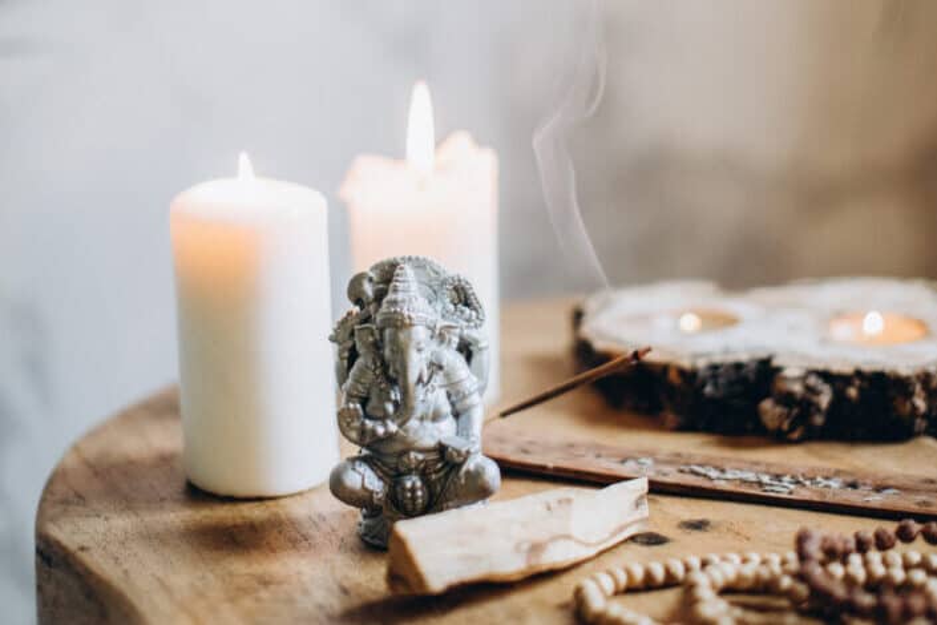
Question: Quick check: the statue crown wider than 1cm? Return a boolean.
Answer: True

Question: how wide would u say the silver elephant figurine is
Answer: Around 5cm

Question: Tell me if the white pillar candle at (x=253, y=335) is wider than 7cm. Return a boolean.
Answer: False

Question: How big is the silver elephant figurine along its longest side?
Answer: Around 10cm

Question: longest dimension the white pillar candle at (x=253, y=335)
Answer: Around 13cm

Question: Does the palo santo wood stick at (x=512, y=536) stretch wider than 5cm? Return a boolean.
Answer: False

